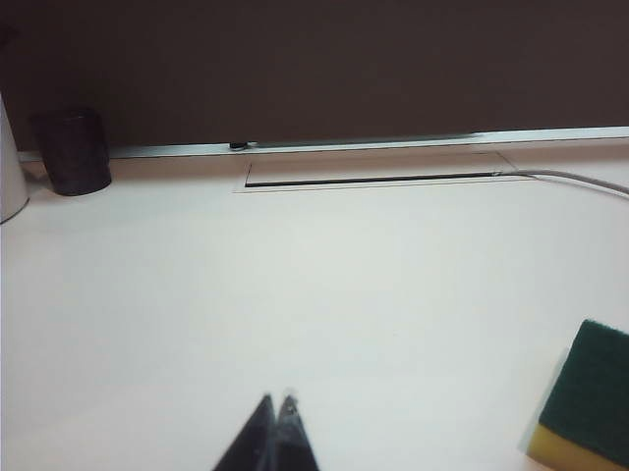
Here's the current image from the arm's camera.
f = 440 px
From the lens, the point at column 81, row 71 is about 60 centimetres away.
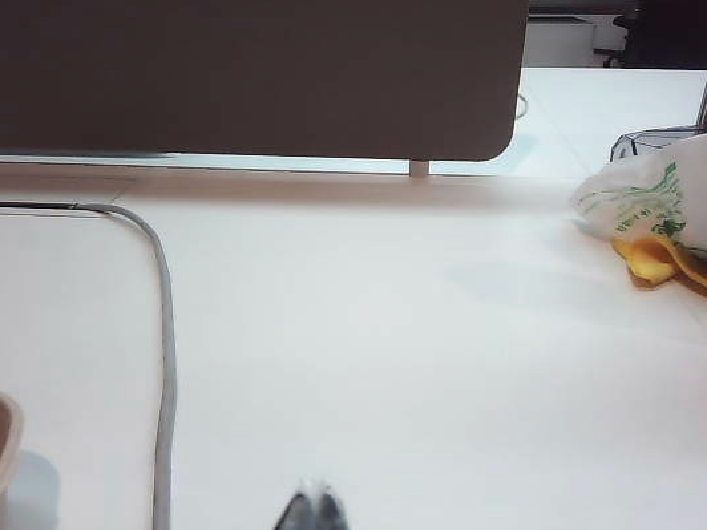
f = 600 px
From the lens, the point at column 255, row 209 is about 58 centimetres away.
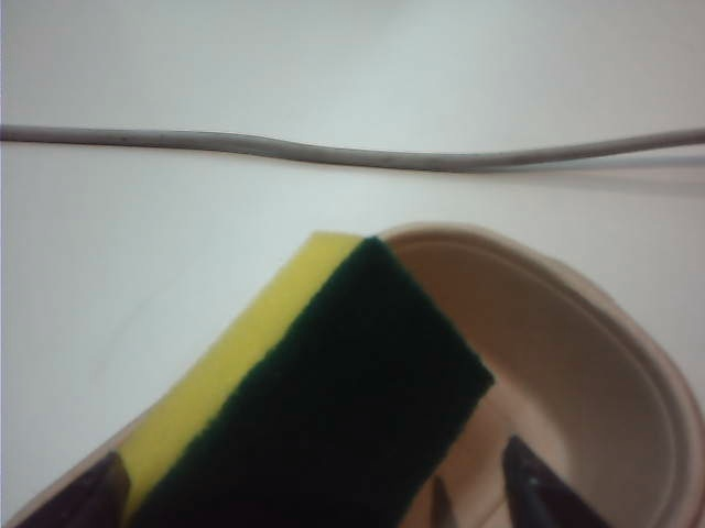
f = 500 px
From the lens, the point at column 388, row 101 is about 25 centimetres away.
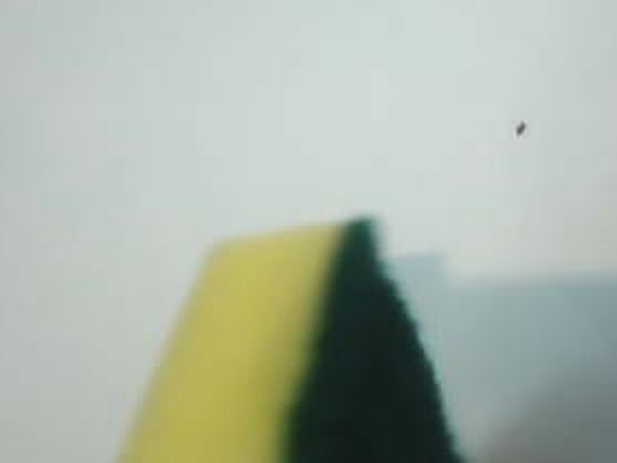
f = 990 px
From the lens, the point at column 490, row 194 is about 22 centimetres away.
